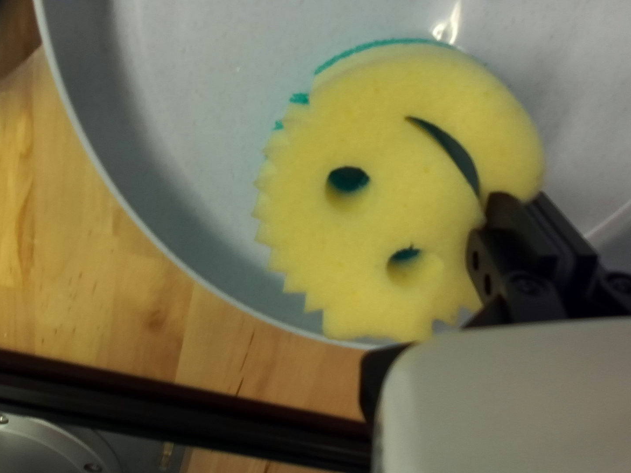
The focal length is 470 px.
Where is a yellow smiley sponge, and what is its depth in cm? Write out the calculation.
Position in the image: (367, 212)
Endpoints: (323, 321), (461, 52)
Size in pixels = √((461 - 323)² + (321 - 52)²) = 302 px
Physical size ≈ 9.6 cm
Depth = focal length · physical size / size in pixels = 470 · 9.6 / 302 = 14.9 cm
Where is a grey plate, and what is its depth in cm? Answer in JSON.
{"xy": [180, 72], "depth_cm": 16.6}
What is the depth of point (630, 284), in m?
0.112
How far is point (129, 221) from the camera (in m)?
0.199
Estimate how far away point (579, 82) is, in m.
0.172
